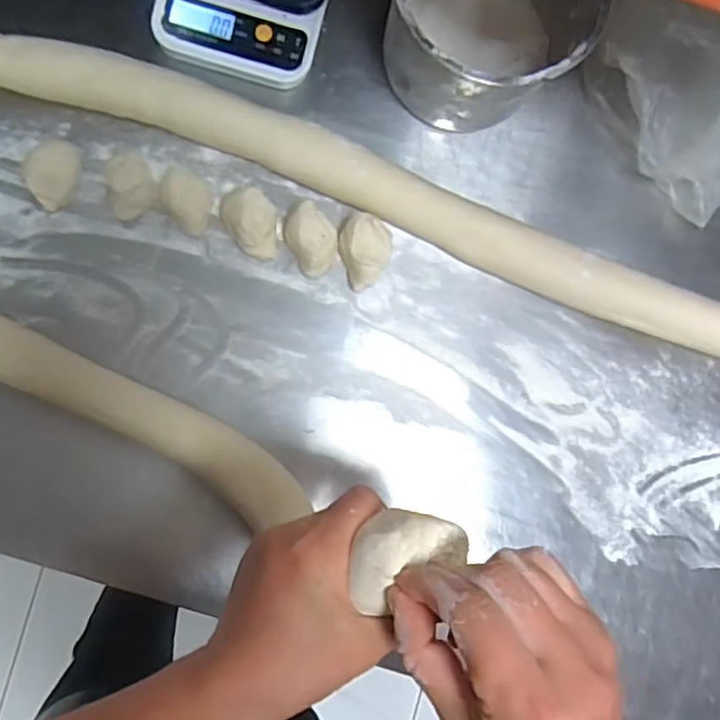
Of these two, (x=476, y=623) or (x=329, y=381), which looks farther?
(x=329, y=381)

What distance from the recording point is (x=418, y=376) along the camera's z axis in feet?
1.819

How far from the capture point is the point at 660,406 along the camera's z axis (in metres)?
0.591

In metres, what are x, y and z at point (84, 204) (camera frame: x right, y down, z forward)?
(-0.230, -0.129, 0.532)

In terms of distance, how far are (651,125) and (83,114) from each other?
1.549 feet

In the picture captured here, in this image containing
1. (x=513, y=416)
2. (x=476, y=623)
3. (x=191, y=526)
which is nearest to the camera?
(x=476, y=623)

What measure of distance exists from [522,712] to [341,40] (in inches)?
21.21

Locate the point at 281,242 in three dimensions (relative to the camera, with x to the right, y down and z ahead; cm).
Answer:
(-6.7, -9.9, 55.2)

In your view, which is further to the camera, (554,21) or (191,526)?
(554,21)

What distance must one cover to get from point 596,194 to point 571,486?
0.262 metres

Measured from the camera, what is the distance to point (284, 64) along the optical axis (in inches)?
21.92

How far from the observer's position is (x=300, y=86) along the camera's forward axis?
0.567 m

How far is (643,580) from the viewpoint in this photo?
56.5 cm

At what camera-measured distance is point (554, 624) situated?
0.852 feet

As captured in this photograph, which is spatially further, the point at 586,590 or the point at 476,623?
the point at 586,590

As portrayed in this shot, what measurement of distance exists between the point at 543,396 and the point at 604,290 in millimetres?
101

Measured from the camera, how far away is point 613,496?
1.880 ft

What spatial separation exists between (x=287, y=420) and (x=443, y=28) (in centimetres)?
35.6

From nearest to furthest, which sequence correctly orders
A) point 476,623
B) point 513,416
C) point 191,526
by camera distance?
point 476,623 < point 191,526 < point 513,416

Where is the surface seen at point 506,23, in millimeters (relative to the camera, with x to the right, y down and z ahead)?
(124, -287, 582)

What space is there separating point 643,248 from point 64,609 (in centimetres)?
121.1

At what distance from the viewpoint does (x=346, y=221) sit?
0.549 m

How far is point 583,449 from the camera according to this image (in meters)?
0.572
